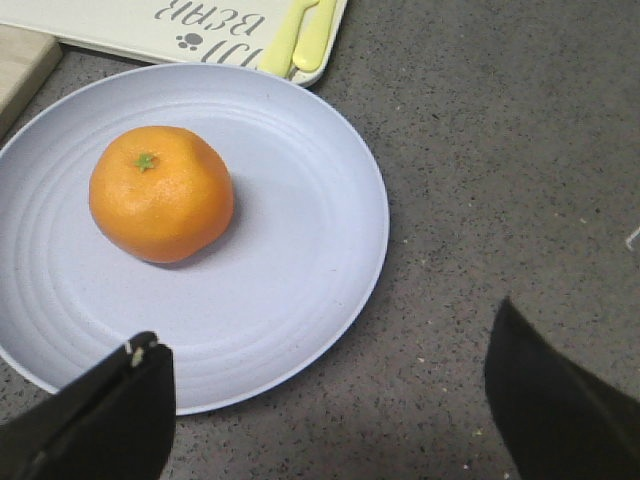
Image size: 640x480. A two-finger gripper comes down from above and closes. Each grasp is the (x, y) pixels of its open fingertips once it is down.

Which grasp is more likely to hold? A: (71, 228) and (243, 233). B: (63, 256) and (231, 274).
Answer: A

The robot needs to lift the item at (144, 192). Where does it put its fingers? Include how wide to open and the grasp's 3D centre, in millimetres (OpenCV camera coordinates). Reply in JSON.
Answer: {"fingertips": [[79, 226], [243, 178]], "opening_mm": 90, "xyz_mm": [-83, -15, 272]}

